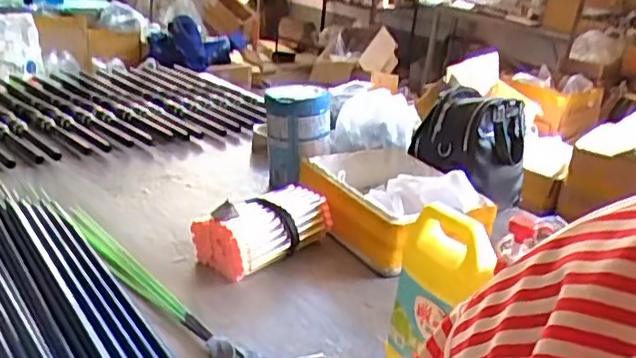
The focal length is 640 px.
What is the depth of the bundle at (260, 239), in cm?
104.9
